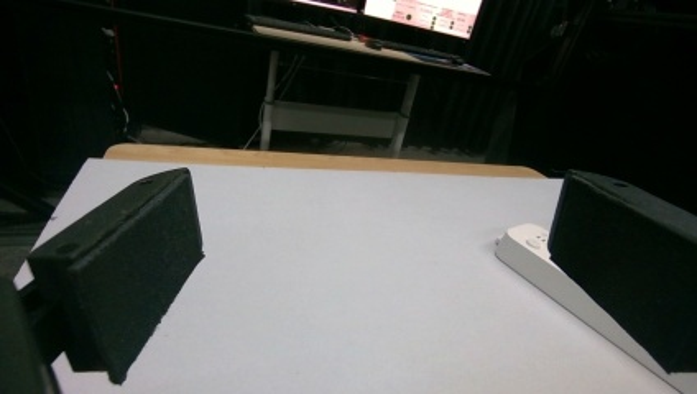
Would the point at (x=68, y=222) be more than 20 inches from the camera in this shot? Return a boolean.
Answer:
False
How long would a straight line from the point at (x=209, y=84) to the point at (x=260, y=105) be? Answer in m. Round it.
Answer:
0.29 meters
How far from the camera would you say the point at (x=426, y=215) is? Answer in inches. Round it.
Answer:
18 inches
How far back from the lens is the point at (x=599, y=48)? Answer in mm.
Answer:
1092 millimeters
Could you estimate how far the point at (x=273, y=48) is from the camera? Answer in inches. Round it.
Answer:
49 inches
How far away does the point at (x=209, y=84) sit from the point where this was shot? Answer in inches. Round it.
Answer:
76 inches
